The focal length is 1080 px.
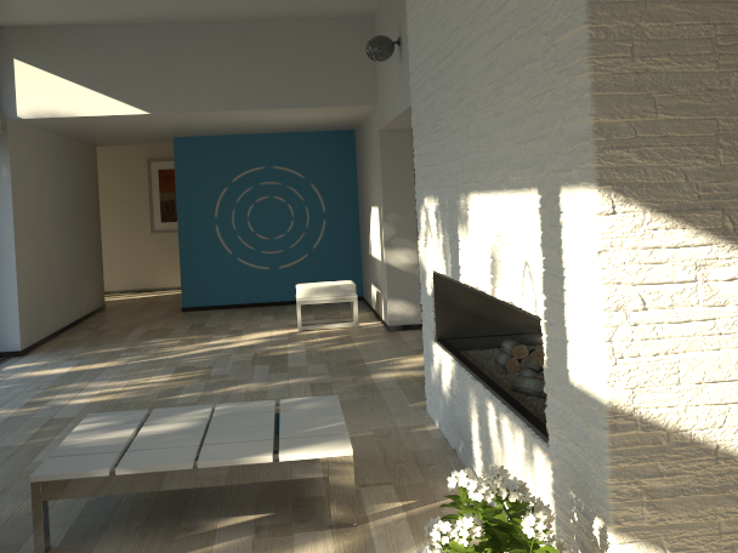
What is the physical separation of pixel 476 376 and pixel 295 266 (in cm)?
921

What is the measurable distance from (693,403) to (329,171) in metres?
11.2

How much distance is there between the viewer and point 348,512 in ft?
14.1

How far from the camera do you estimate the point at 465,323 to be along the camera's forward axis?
19.6ft

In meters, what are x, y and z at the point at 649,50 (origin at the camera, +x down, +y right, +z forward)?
(-0.58, 0.72, 2.70)

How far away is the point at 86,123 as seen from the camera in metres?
10.9

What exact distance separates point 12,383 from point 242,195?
556 cm

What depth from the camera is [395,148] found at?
10.4 meters

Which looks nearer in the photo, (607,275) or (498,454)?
(607,275)

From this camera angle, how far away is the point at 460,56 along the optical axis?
4.56 m

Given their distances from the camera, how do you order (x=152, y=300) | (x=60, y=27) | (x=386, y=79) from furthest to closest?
(x=152, y=300) → (x=60, y=27) → (x=386, y=79)

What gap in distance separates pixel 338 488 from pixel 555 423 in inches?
50.6

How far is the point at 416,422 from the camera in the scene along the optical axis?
619 centimetres

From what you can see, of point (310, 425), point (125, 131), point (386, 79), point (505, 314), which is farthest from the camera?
point (125, 131)

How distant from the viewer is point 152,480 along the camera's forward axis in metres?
4.24

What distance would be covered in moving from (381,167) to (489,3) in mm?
6505

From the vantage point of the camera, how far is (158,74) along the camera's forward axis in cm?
1016

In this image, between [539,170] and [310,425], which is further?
[310,425]

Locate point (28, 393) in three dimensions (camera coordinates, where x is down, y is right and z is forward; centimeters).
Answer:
(85, -247, 807)

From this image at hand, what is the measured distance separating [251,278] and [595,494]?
1110cm

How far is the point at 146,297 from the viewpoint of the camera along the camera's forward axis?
1635 centimetres

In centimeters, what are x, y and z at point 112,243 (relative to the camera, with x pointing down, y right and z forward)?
(-54, -407, 1740)
